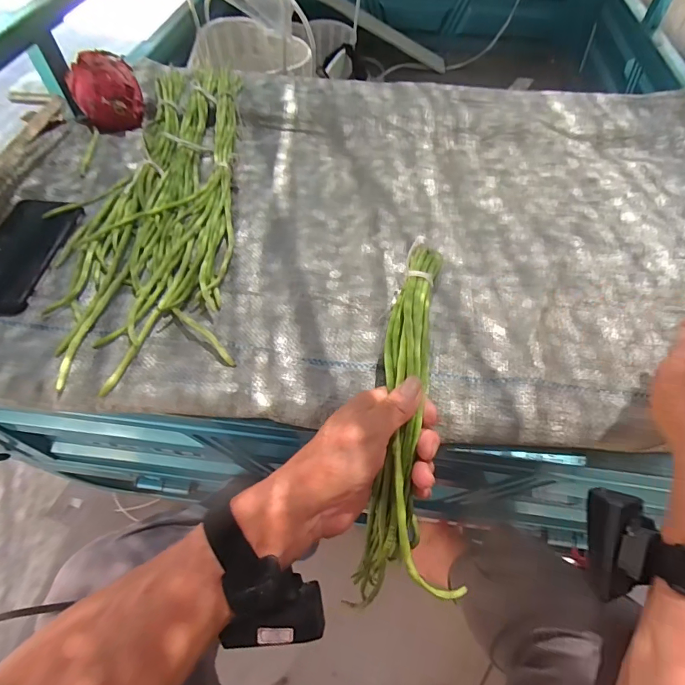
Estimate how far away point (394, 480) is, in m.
0.358
